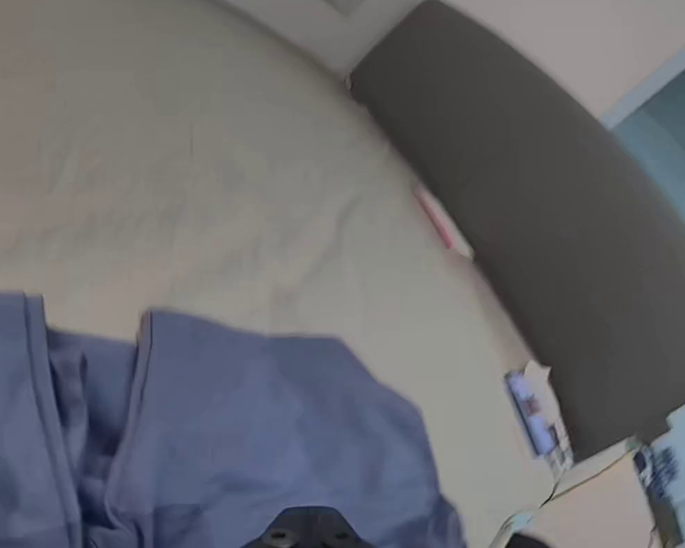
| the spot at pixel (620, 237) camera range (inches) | 29.9 |
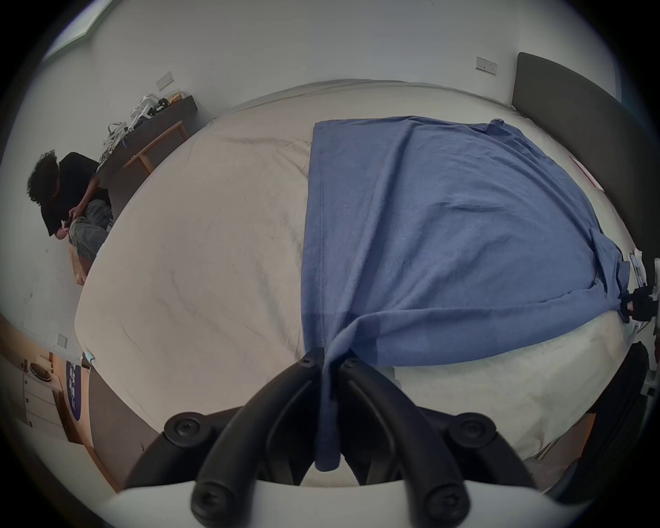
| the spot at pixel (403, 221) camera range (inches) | 7.6 |
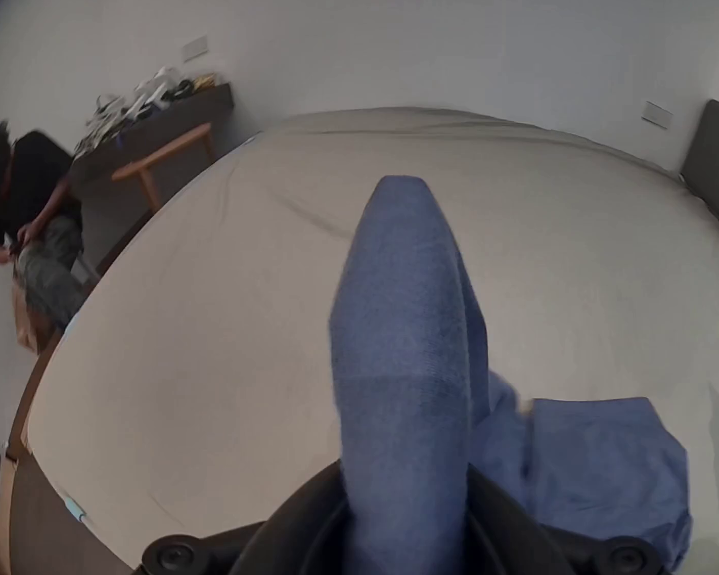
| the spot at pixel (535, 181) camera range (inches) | 23.8 |
